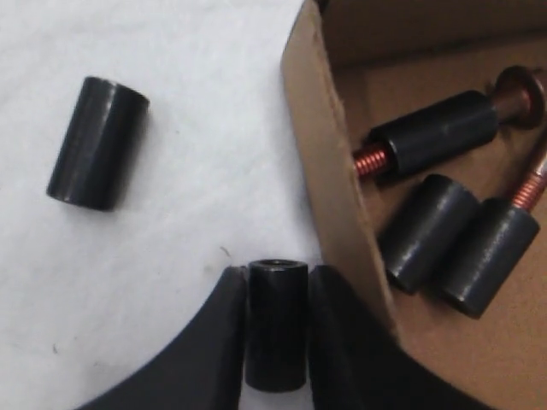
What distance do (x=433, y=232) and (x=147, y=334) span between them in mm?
87

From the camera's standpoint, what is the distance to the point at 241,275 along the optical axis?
0.351ft

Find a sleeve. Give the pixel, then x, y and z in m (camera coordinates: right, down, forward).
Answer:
[278,328], at (0.000, 0.035, 0.104)

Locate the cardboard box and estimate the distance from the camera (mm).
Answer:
[329, 163], 100 mm

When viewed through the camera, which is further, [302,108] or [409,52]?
[409,52]

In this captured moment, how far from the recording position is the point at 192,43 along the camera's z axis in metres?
0.127

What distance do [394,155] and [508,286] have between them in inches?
2.46

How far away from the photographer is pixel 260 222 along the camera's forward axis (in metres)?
0.129

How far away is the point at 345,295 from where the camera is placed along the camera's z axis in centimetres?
9.5

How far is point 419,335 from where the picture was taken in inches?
5.29

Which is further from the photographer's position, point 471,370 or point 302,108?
point 471,370

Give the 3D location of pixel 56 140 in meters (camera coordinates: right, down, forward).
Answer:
(-0.063, -0.013, 0.121)

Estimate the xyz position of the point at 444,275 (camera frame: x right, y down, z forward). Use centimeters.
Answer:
(4.9, 2.6, 12.3)

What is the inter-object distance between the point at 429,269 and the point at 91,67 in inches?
4.45

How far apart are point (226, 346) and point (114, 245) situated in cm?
6.1

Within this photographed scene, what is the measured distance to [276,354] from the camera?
0.342 feet

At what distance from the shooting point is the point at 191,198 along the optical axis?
0.126 meters

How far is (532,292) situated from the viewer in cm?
14.0
